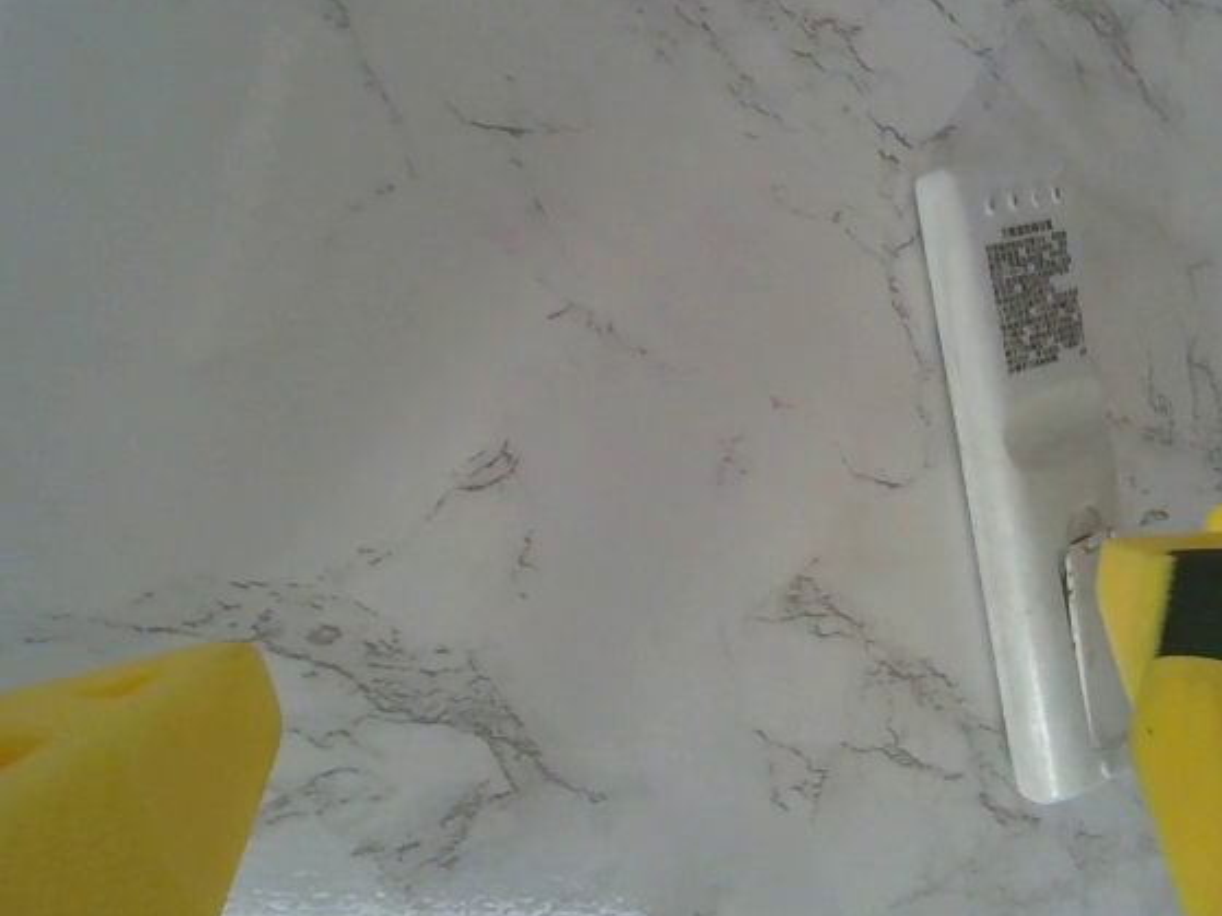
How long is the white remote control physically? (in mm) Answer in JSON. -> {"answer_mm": 176}
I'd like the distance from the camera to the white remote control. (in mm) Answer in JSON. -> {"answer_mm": 226}
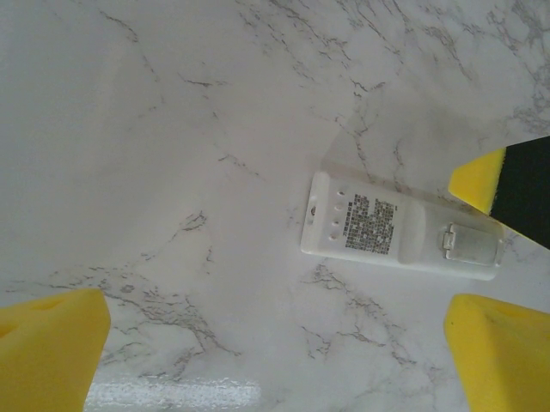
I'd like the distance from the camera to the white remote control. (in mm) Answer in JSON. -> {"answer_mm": 202}
